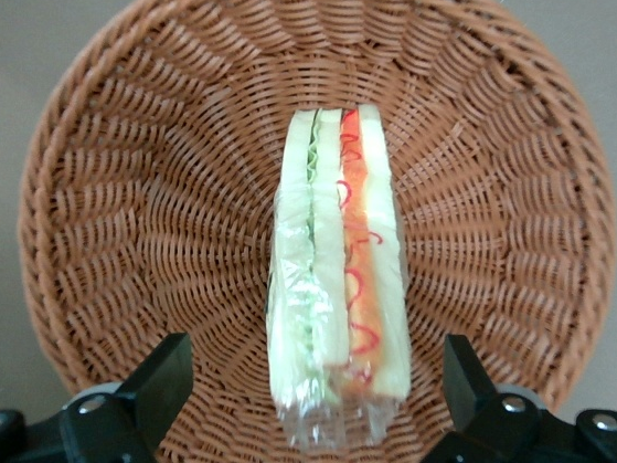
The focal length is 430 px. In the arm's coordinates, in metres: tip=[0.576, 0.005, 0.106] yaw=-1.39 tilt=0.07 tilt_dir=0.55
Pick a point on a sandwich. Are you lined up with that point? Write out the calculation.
Sandwich: at (338, 286)
Going straight down, the gripper lands at: (321, 340)
Offset right in the picture: about 0.007 m
Offset up in the picture: about 0.022 m
Picture right, in the arm's axes = (cos(yaw), sin(yaw)) = (cos(-1.39), sin(-1.39)) = (0.180, -0.984)
Picture up, in the arm's axes = (-sin(yaw), cos(yaw)) = (0.984, 0.180)
Move = offset right * picture right + offset up * picture up = 0.007 * (0.180, -0.984) + 0.022 * (0.984, 0.180) = (0.023, -0.003) m
Goal = tip + move = (0.576, 0.005) + (0.023, -0.003) = (0.599, 0.002) m
Length of the move = sqrt(0.023^2 + (-0.003)^2) = 0.023 m
Lined up (within 0.02 m)? 0.023 >= 0.02, so no
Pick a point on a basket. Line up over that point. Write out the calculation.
Basket: at (129, 209)
Going straight down, the gripper lands at: (321, 340)
Offset right in the picture: about -0.121 m
Offset up in the picture: about 0.040 m
Picture right, in the arm's axes = (cos(yaw), sin(yaw)) = (cos(-1.39), sin(-1.39)) = (0.180, -0.984)
Picture up, in the arm's axes = (-sin(yaw), cos(yaw)) = (0.984, 0.180)
Move = offset right * picture right + offset up * picture up = -0.121 * (0.180, -0.984) + 0.040 * (0.984, 0.180) = (0.018, 0.126) m
Goal = tip + move = (0.576, 0.005) + (0.018, 0.126) = (0.594, 0.131) m
Length of the move = sqrt(0.018^2 + 0.126^2) = 0.127 m
Lined up before moving (within 0.02 m)? 0.127 >= 0.02, so no
